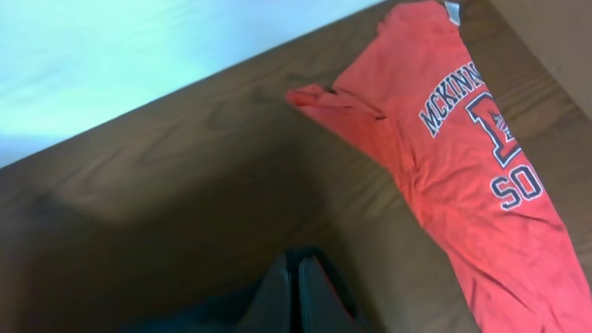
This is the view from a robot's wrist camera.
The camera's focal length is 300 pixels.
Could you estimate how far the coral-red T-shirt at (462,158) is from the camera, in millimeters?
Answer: 457 mm.
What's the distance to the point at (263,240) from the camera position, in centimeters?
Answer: 46 cm.
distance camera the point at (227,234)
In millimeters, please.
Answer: 469 mm.
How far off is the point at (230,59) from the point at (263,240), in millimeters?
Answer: 316 mm.
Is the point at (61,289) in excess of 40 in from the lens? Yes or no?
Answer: No.
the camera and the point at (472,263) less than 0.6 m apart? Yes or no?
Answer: Yes.
